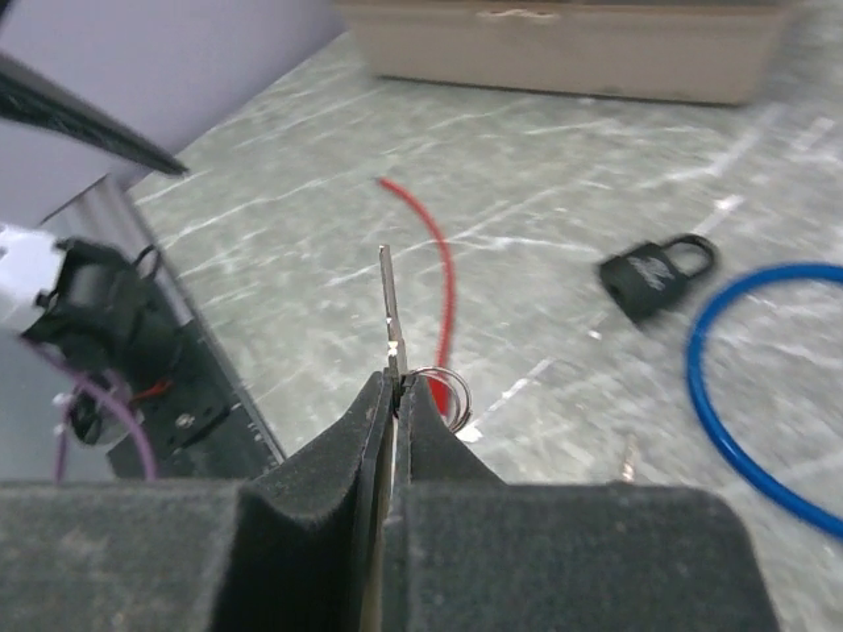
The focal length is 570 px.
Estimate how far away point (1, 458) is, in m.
0.541
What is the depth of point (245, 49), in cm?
69.8
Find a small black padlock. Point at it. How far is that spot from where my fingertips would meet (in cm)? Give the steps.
Where the fingertips would meet: at (399, 385), depth ≈ 14.9 cm
Small black padlock: at (646, 282), depth ≈ 43.7 cm
Ahead = object depth - fingertip depth = 43.7 - 14.9 = 28.8 cm
Right of the fingertips ≈ 17.8 cm
Down from the fingertips ≈ -4.2 cm
Distance = √(ahead² + right² + down²) = √(28.8² + 17.8² + (-4.2)²) = 34.1 cm
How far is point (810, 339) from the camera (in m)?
0.413
